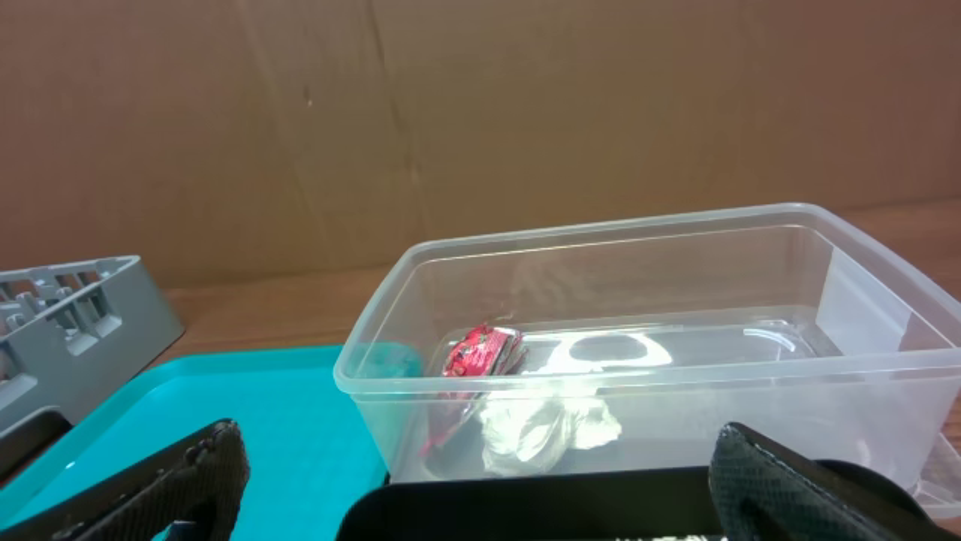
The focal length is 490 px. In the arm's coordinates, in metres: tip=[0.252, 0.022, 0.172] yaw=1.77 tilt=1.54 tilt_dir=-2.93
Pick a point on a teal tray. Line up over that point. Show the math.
Teal tray: at (268, 389)
Where the gripper would land: below the picture
Gap right in the picture: about -0.229 m
Gap up in the picture: about 0.276 m
Picture right, in the arm's axes = (cos(yaw), sin(yaw)) = (cos(1.77), sin(1.77)) = (-0.198, 0.980)
Picture up, in the arm's axes = (-sin(yaw), cos(yaw)) = (-0.980, -0.198)
Move = gap right * picture right + gap up * picture up = -0.229 * (-0.198, 0.980) + 0.276 * (-0.980, -0.198) = (-0.225, -0.279) m
Goal = tip + move = (0.252, 0.022) + (-0.225, -0.279) = (0.027, -0.257) m
Distance to move = sqrt((-0.225)^2 + (-0.279)^2) = 0.358 m
Lined up to begin with (within 0.02 m)? 0.358 >= 0.02, so no
